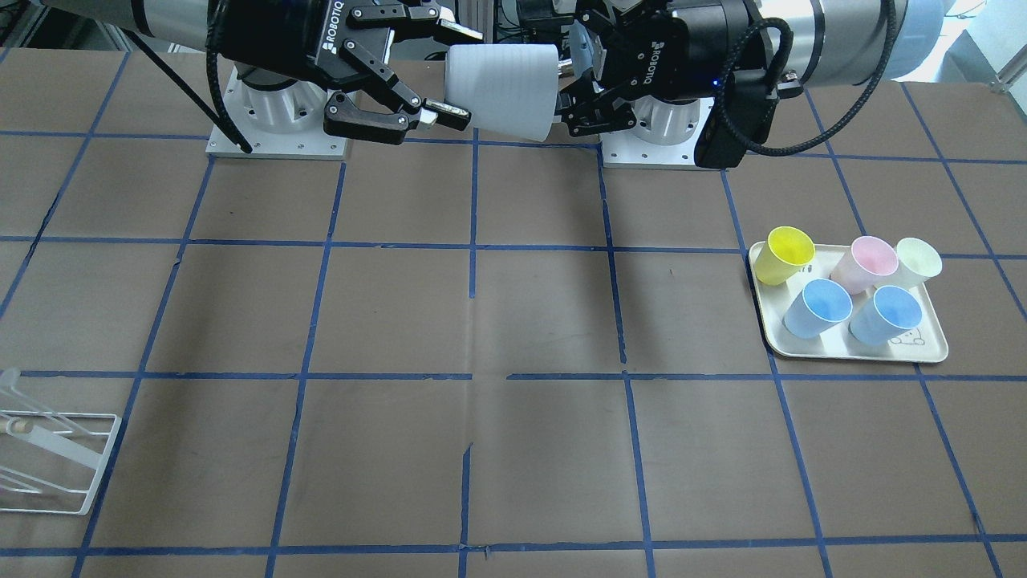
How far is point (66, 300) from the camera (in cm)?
88.0
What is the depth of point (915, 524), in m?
0.772
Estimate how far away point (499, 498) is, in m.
0.766
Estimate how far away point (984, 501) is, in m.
0.798
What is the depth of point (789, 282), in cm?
95.6
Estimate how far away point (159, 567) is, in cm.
70.3
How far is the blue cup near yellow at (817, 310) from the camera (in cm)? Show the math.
Opposite edges: (796, 335), (838, 286)
Real span ≈ 9.9 cm
Apparent span = √((838 - 796)² + (335 - 286)²) = 65 px
Focal length ≈ 560 px
Depth = focal length × real span / apparent span = 560 × 9.9 / 65 = 85.3 cm
